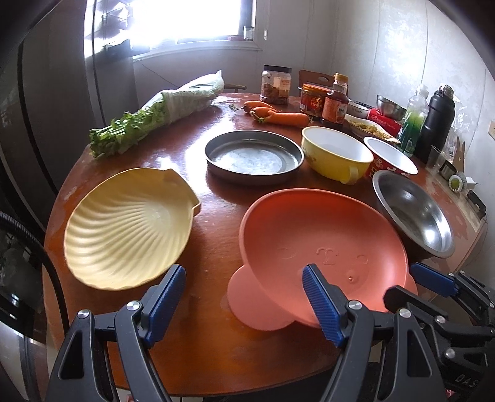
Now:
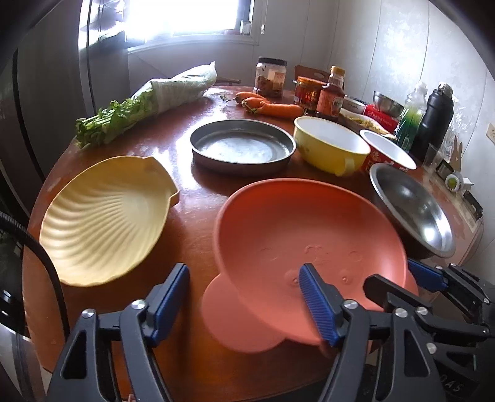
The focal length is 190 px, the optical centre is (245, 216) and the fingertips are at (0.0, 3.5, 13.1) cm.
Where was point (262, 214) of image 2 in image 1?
[275, 221]
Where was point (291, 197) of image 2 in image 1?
[301, 205]
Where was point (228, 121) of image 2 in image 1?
[239, 132]
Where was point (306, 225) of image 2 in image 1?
[314, 230]
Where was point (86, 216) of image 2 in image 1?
[109, 224]
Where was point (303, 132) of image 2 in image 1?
[310, 143]
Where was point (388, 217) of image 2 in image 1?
[390, 222]
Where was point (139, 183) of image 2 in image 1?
[160, 193]
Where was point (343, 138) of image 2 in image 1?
[348, 147]
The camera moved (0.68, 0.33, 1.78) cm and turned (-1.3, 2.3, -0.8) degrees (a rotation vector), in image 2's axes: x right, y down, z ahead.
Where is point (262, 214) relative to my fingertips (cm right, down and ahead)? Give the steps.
Match in image 1: (275, 221)
Lens distortion: small
Without the rotation = (275, 221) rotated by (1.3, -2.3, 0.8) degrees = (267, 217)
Parallax in x = 267 − 262 = 5 px, too small to triangulate
Estimated depth ≈ 15.2 cm
Right of the camera = (x − centre x) × depth ÷ focal length = (262 − 245) × 15.2 ÷ 190 = 1.4 cm
Down from the camera = (y − centre y) × depth ÷ focal length = (214 − 216) × 15.2 ÷ 190 = -0.2 cm
Offset = (right, down, depth) − fingertips = (1.4, -0.2, 15.2) − (0.0, 3.5, 13.1) = (1.4, -3.7, 2.1) cm
Would closing now pinch that exact spot? no
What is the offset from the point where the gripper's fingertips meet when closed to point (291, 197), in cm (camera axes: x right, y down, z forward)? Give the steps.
Match in image 1: (301, 205)
Lens distortion: small
Without the rotation = (301, 205) rotated by (1.3, -2.3, 0.8) degrees = (293, 202)
Parallax in y = 202 − 197 = 5 px, too small to triangulate
Estimated depth ≈ 16.2 cm
Right of the camera = (x − centre x) × depth ÷ focal length = (291 − 245) × 16.2 ÷ 190 = 3.9 cm
Down from the camera = (y − centre y) × depth ÷ focal length = (197 − 216) × 16.2 ÷ 190 = -1.6 cm
Offset = (right, down, depth) − fingertips = (3.9, -1.6, 16.2) − (0.0, 3.5, 13.1) = (3.9, -5.1, 3.1) cm
Would closing now pinch that exact spot? no
